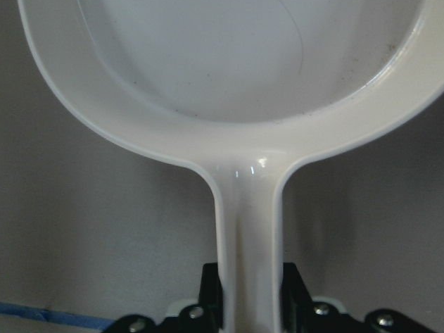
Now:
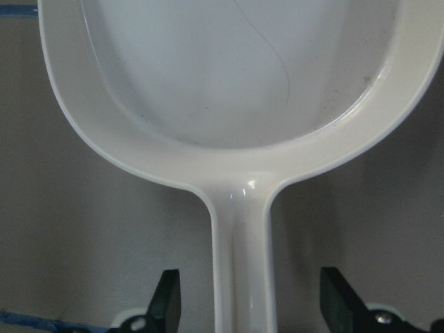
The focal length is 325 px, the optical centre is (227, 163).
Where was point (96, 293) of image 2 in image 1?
[84, 280]
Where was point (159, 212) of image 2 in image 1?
[150, 195]
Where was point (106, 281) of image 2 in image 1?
[95, 268]
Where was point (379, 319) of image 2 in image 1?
on the gripper
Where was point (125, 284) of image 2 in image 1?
[115, 272]
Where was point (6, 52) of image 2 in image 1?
out of view
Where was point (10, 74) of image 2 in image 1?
out of view
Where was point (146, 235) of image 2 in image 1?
[136, 219]
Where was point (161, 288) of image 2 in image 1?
on the gripper
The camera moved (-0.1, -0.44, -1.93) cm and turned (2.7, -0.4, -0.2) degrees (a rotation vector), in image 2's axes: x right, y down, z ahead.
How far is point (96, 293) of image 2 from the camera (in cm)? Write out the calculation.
In image 1: (84, 280)
Lens distortion: small
Corrected for the turn = (84, 280) rotated by (-2.7, 0.4, 0.2) degrees = (84, 297)
Disparity in x = 84 - 96 = -12 px
Pixels from centre = 84 - 227 = -143 px
Depth = (focal length * move right - pixels from centre * move ahead) / disparity = (325 * (-0.1) - (-143) * (-1.93)) / (-12) = (-32.5 - 275.99) / (-12) = -308.49 / (-12) = 25.7 cm
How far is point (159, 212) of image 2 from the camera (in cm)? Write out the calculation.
In image 1: (150, 195)
Lens distortion: small
Corrected for the turn = (150, 195) rotated by (-2.7, 0.4, 0.2) degrees = (152, 210)
Disparity in x = 152 - 159 = -7 px, too small to triangulate
Estimated depth ≈ 25.2 cm
